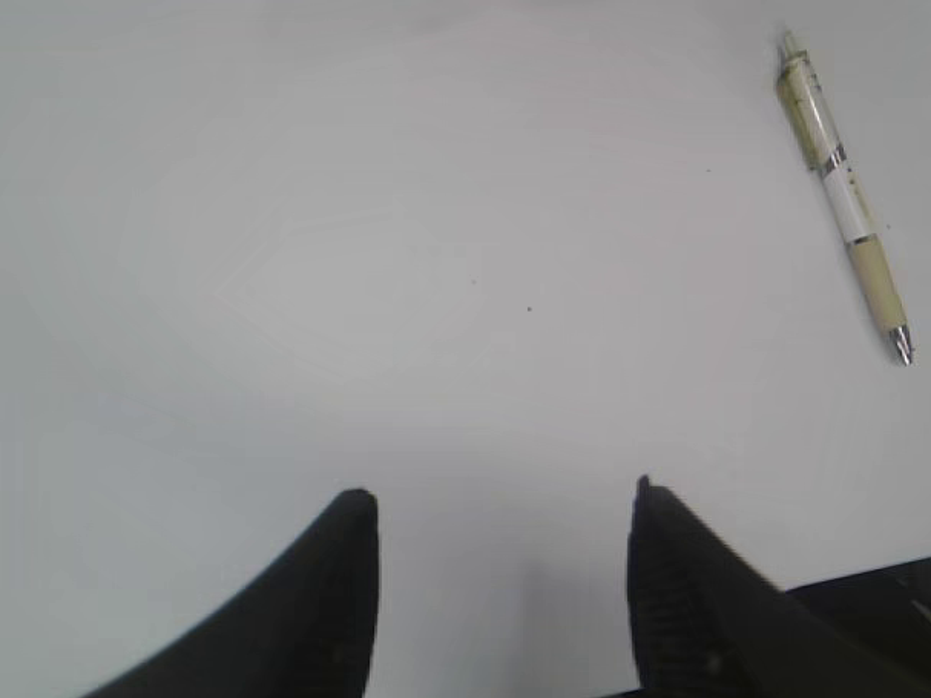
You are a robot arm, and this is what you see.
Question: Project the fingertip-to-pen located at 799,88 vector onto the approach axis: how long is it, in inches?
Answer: 9.3 inches

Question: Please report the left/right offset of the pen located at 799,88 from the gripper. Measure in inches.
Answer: Right: 4.9 inches

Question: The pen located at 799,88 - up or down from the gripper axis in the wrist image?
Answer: Up

